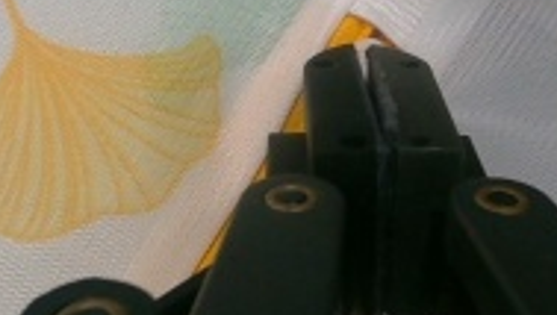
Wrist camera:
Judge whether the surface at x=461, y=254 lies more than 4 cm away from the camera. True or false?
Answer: True
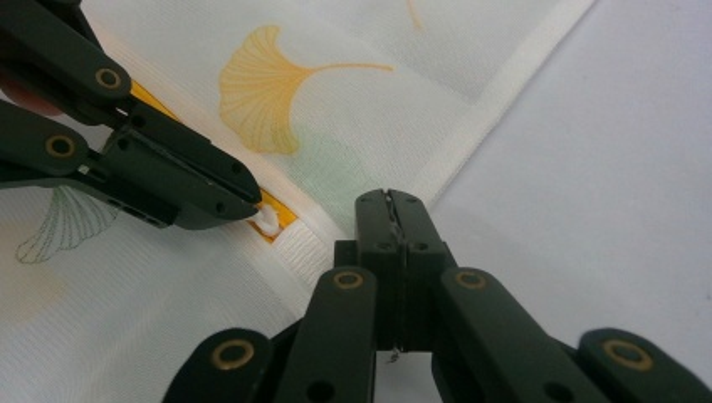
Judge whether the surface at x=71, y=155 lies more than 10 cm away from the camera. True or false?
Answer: False
